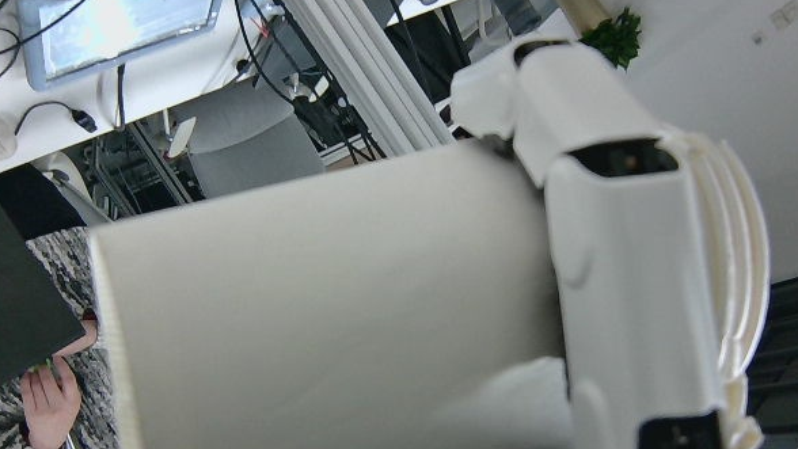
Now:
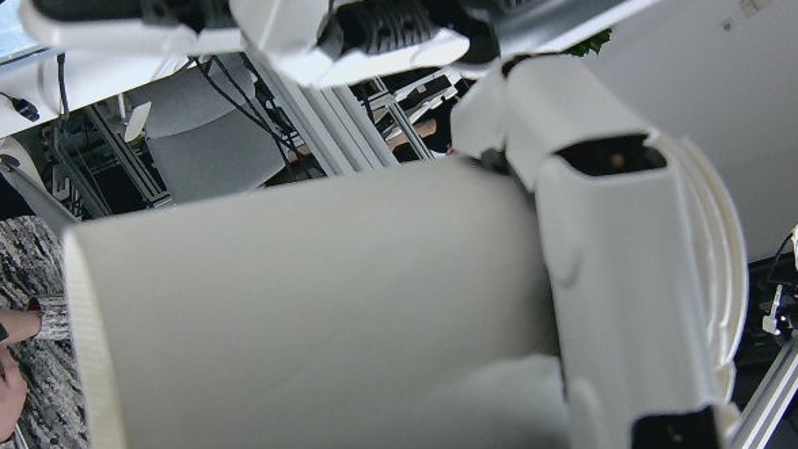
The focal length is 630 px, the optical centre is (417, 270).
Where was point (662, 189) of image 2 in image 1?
moved
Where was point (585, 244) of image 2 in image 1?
moved
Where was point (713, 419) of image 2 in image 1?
on the gripper
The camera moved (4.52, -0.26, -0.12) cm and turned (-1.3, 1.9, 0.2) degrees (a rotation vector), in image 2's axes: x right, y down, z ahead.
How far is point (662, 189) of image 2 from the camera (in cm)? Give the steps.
Same point in image 1: it moved, so can't triangulate
Depth by eye ≈ 10.2 cm
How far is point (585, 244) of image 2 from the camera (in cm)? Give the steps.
Same point in image 1: it moved, so can't triangulate
Depth by eye ≈ 10.3 cm
